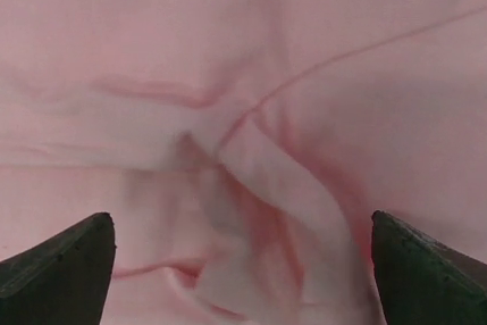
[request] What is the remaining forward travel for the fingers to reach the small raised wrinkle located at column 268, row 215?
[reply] about 1.5 cm
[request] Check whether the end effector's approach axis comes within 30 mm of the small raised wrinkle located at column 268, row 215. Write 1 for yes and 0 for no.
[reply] 1
